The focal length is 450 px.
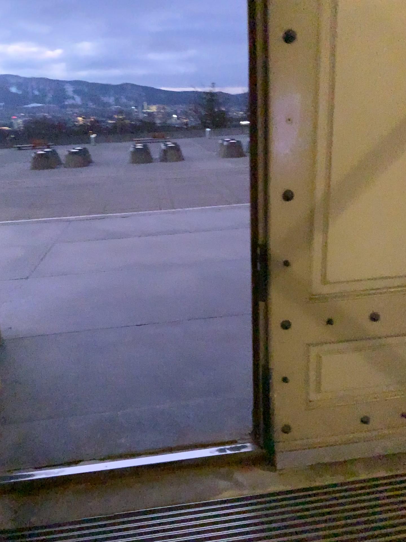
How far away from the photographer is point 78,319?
357 centimetres

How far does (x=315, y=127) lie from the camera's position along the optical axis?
5.23ft

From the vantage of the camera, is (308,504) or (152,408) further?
(152,408)

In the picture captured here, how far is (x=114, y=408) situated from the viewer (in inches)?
95.1

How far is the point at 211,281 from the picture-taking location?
418 centimetres

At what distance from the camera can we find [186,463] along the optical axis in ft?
6.64

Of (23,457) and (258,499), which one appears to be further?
(23,457)

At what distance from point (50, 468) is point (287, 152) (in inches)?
65.9

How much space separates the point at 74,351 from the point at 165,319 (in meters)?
0.74

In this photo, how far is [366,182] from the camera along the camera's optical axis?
1.67m

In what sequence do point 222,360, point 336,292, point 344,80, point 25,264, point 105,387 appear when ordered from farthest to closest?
point 25,264
point 222,360
point 105,387
point 336,292
point 344,80

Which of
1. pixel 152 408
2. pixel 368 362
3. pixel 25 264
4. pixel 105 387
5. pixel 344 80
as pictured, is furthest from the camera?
pixel 25 264

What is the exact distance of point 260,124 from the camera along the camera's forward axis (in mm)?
1626

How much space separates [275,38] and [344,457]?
5.75 ft

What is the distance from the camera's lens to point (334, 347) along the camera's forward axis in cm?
189

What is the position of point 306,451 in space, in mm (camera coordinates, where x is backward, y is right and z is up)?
(-2002, 467, -829)

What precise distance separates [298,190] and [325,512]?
1277 mm

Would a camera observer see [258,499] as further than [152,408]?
No

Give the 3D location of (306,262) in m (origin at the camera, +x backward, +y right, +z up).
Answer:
(-1.74, 0.41, 0.01)

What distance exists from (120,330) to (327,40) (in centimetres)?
246

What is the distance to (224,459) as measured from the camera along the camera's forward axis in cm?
205

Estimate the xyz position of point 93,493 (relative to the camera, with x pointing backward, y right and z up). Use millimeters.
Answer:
(-1909, -464, -971)

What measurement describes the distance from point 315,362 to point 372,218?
64 cm
